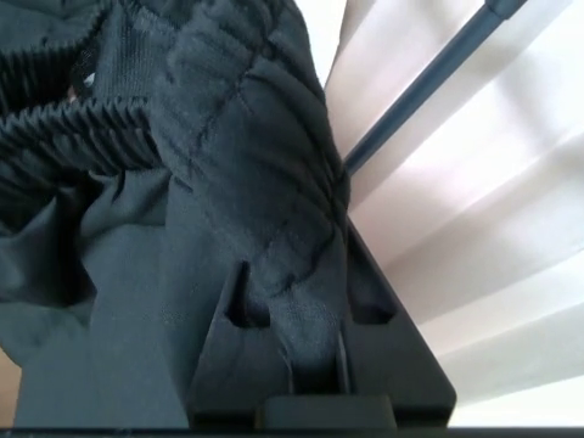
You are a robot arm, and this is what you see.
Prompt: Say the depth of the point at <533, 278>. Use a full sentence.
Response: Seen from the camera, the point at <533, 278> lies at a depth of 568 mm.

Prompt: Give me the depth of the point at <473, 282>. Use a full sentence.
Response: Along the camera's viewing axis, the point at <473, 282> is 633 mm out.

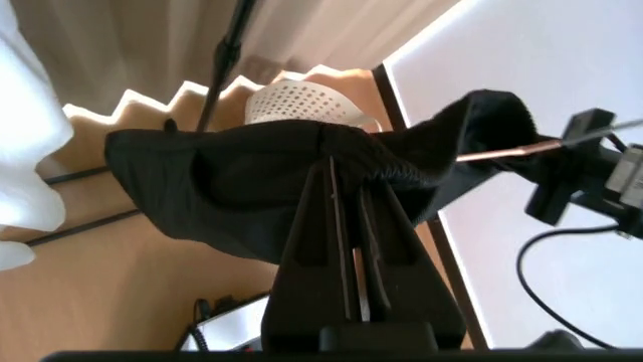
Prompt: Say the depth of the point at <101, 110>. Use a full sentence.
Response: Seen from the camera, the point at <101, 110> lies at a depth of 1005 mm.

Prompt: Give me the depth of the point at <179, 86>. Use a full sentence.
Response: Along the camera's viewing axis, the point at <179, 86> is 1136 mm out.

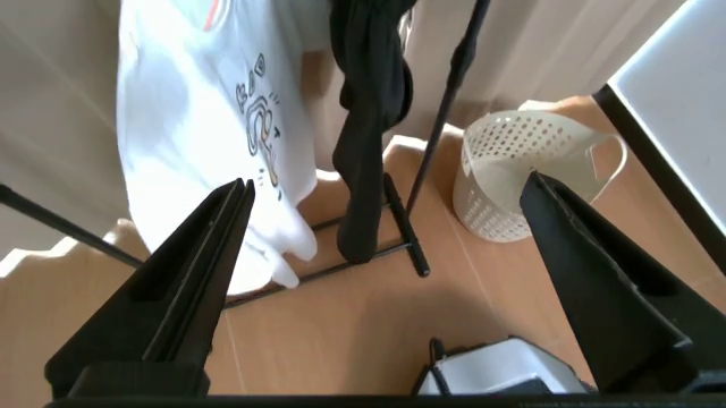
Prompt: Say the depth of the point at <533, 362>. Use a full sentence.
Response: Seen from the camera, the point at <533, 362> lies at a depth of 897 mm.

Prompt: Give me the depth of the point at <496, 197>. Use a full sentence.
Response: Along the camera's viewing axis, the point at <496, 197> is 1216 mm out.

